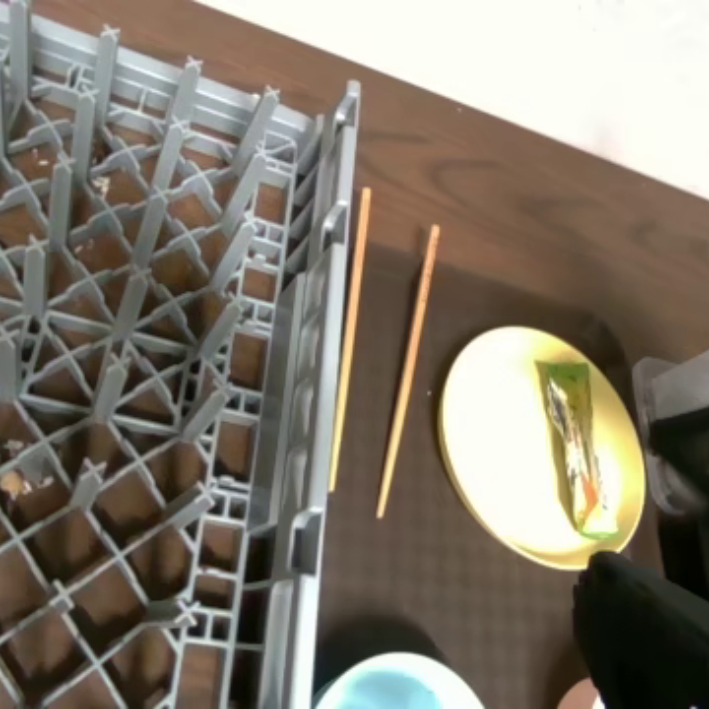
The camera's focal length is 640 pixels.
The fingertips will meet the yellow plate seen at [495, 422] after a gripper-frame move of 6.4 inches right, 7.4 inches down and 13.5 inches forward.
